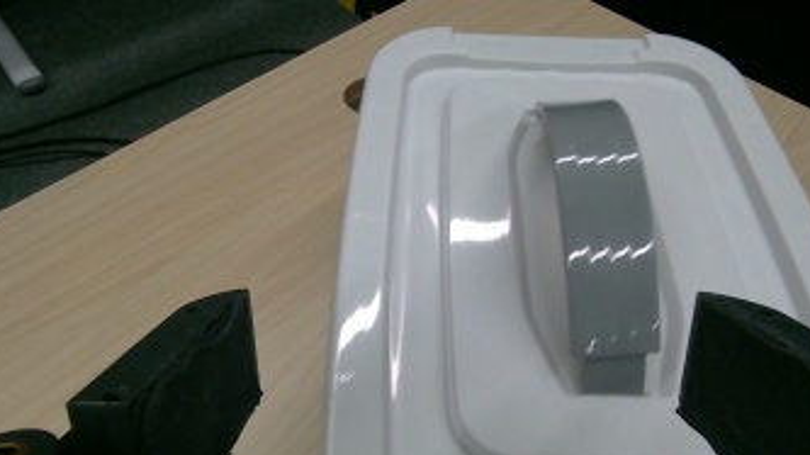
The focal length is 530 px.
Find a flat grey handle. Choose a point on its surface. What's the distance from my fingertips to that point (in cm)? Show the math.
Where the fingertips would meet: pixel (468, 327), depth ~ 11.4 cm
Flat grey handle: pixel (606, 232), depth ~ 15.8 cm
Forward = object depth - fingertip depth = 15.8 - 11.4 = 4.4 cm
Right of the fingertips ~ 4.5 cm
Down from the fingertips ~ -2.5 cm
Total distance = sqrt(forward**2 + right**2 + down**2) = sqrt(4.4**2 + 4.5**2 + (-2.5)**2) = 6.8 cm
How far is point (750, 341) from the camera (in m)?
0.08
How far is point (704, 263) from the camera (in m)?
0.19
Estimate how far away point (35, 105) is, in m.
1.35
